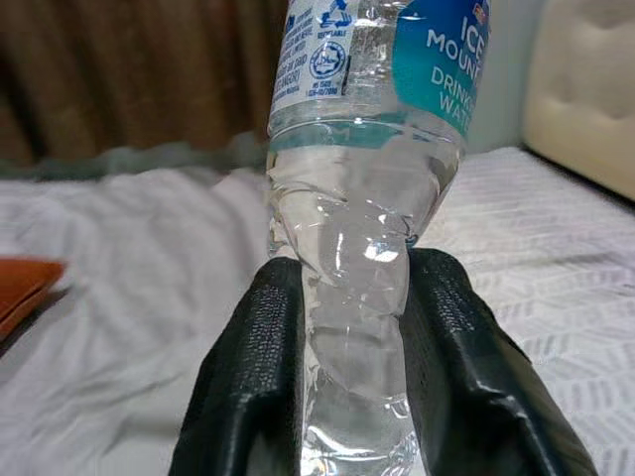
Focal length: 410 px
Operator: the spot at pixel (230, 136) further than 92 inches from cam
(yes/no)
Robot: No
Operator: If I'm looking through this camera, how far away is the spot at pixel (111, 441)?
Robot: 14.1 inches
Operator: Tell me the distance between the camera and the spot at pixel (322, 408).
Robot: 4.3 inches
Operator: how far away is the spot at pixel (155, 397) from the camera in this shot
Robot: 14.8 inches
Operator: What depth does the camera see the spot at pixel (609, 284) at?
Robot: 22.0 inches
